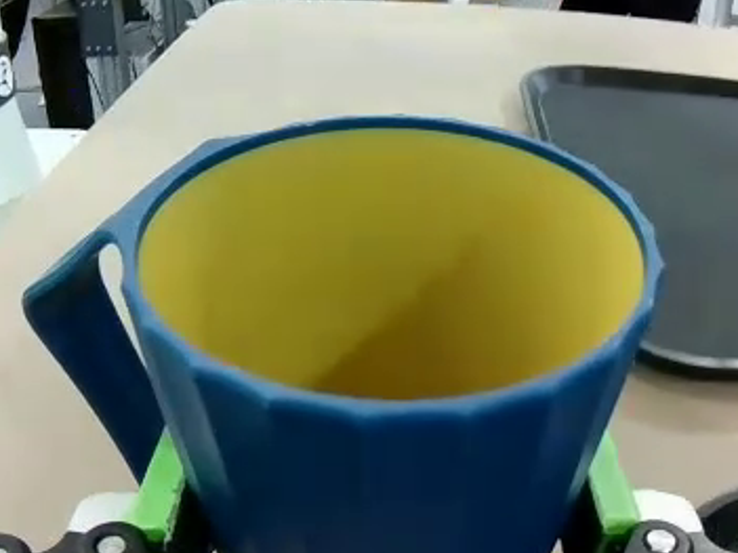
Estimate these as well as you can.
In this photo, does the point at (38, 24) lie less than 100 centimetres from the point the shot was taken from? Reply YES or NO.
Answer: NO
Where along the depth axis is the blue mug at pixel (394, 408), counting from the camera in centimetres? Number only.
Answer: 7.4
From where the camera stands, is the point at (345, 207) or the point at (537, 55) closer?
Answer: point at (345, 207)
camera distance: the point at (345, 167) less than the point at (408, 533)? Reply YES or NO.
Answer: NO
Which is farther from the spot the photo was taken from, the point at (318, 236) or the point at (703, 272)?
Answer: point at (703, 272)
Give the 3D distance separating the blue mug at pixel (394, 408) and the point at (345, 207). Use centimetres. Number only.
Answer: 6.4
what's the real distance the point at (345, 167) to the point at (38, 24)
Use centimetres. Number only.
Answer: 234.0
